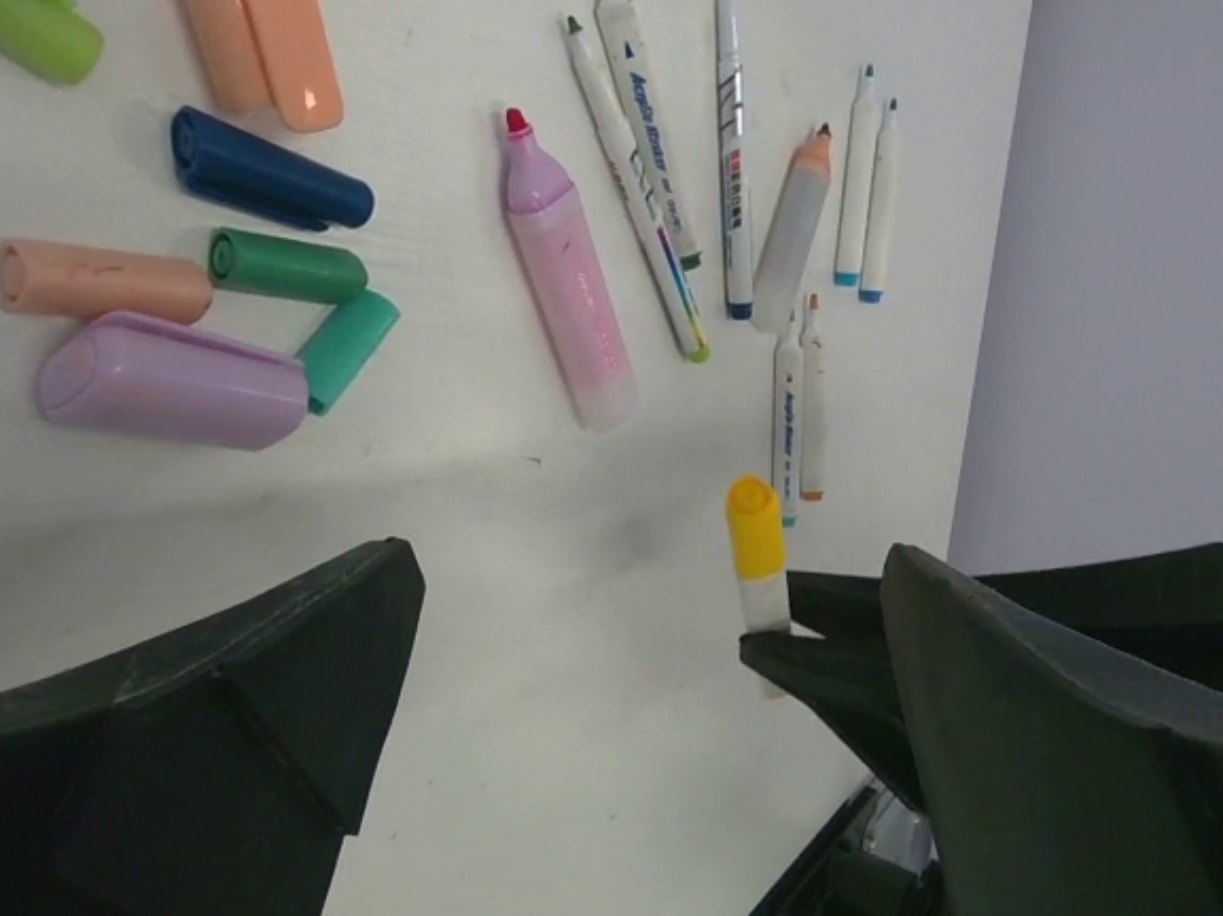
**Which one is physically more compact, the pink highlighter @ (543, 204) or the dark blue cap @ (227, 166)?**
The dark blue cap.

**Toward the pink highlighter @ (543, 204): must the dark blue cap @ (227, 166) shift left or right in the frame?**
Right.

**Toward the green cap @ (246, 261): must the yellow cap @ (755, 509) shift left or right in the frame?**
Left.

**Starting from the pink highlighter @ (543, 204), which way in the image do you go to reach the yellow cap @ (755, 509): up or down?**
Down.

